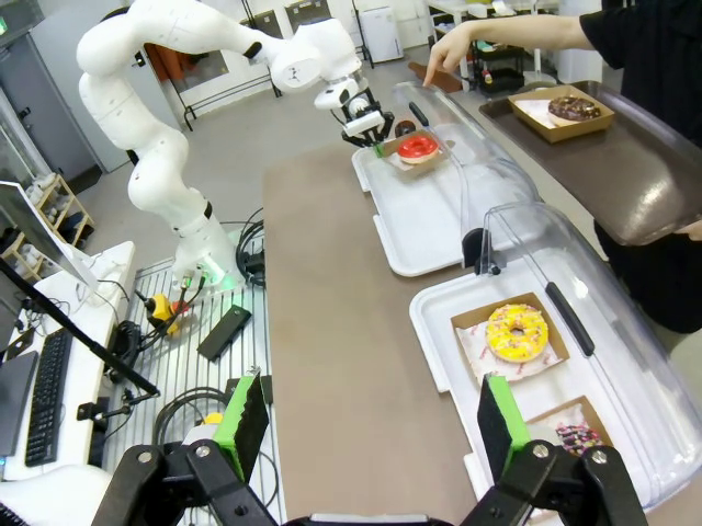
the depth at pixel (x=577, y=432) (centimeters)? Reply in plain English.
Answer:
Pixel (x=577, y=432) has a depth from the camera of 41.5 centimetres.
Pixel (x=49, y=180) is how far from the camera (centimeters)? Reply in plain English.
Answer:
Relative to the camera, pixel (x=49, y=180) sits at a depth of 264.5 centimetres.
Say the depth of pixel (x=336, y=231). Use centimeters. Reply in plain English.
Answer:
The picture puts pixel (x=336, y=231) at a depth of 83.8 centimetres.
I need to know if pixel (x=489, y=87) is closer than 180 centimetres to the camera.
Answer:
No
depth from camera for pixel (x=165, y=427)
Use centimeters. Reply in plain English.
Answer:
From the lens, pixel (x=165, y=427) is about 75.1 centimetres away.
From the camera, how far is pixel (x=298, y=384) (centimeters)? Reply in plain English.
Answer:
The range from the camera to pixel (x=298, y=384) is 61.7 centimetres.
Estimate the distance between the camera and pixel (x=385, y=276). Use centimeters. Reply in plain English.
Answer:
The z-distance from the camera to pixel (x=385, y=276) is 72.0 centimetres.
